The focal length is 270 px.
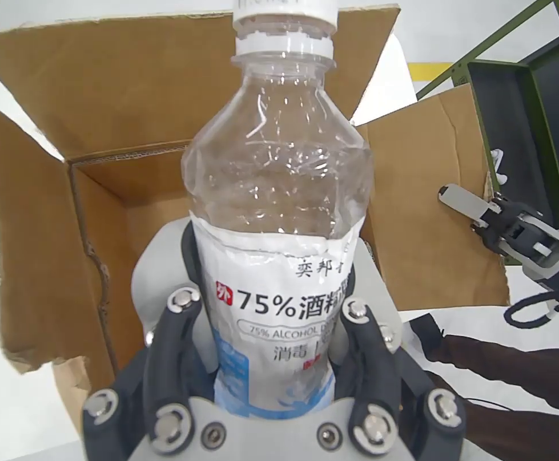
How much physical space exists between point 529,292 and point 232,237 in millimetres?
2014

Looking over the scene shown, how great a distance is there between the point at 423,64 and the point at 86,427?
185.9cm

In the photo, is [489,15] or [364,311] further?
[489,15]

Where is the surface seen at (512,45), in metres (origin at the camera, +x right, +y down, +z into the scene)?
(1.372, -1.092, 1.548)

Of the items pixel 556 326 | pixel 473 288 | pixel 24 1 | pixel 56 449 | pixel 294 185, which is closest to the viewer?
pixel 294 185

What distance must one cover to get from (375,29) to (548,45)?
1.250 m

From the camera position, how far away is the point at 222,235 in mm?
83

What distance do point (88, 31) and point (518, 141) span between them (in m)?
1.249

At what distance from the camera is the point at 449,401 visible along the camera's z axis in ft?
0.229

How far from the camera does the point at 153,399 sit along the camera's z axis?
6.4 centimetres

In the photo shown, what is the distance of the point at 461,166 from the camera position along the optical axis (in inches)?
11.11

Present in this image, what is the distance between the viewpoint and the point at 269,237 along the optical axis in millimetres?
80

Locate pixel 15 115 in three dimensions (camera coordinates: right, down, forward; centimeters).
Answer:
(-38.9, -17.1, 37.8)

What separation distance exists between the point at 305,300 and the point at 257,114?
59 millimetres

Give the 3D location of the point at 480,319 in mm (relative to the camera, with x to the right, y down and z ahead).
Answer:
(1011, 448, 1328)

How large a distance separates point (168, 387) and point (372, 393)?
52 mm

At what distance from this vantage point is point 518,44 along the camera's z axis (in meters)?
1.570

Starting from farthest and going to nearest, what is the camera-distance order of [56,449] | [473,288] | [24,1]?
[24,1] → [56,449] → [473,288]

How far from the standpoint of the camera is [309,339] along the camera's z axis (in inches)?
3.73

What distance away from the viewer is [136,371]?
0.076 m

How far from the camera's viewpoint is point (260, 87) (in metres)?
0.084

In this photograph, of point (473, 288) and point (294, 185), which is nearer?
point (294, 185)

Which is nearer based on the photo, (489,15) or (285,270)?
(285,270)
